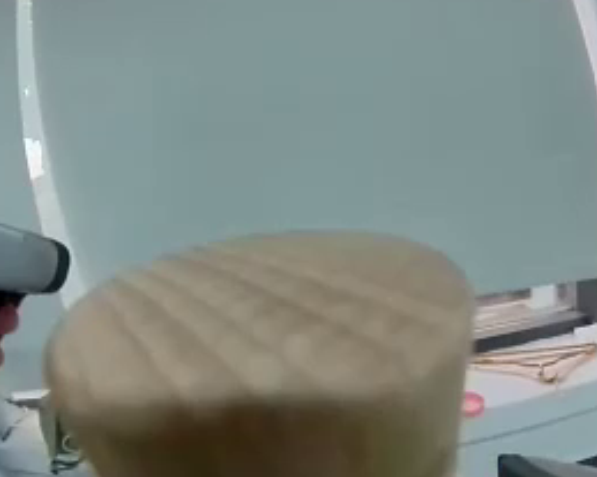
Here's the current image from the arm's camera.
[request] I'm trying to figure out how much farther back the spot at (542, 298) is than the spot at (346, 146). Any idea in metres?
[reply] 0.246
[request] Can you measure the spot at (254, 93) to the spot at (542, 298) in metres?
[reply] 1.245
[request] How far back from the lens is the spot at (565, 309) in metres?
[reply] 1.019
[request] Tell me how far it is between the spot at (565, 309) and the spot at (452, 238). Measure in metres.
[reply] 0.628
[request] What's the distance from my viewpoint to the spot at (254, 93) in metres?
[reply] 0.929
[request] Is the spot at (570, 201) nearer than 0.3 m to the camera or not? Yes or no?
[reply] No.
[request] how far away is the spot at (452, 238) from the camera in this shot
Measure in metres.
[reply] 0.858
